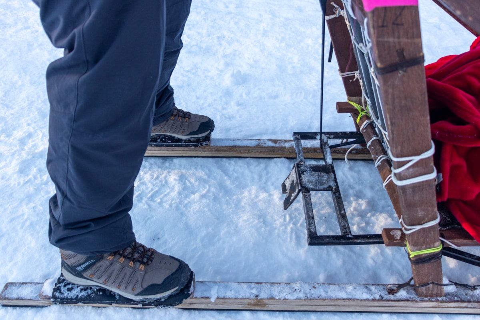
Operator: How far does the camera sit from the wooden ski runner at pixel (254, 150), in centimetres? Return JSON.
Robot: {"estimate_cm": 160.1}
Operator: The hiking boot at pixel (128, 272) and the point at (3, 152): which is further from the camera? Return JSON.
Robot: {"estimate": "point at (3, 152)"}
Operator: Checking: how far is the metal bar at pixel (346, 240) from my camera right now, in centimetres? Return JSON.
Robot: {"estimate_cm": 118.6}
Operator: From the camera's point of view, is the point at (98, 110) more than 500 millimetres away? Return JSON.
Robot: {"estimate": true}
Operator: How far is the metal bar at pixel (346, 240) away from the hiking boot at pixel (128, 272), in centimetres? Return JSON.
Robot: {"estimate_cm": 52.7}
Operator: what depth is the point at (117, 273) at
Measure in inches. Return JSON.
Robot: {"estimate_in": 46.2}
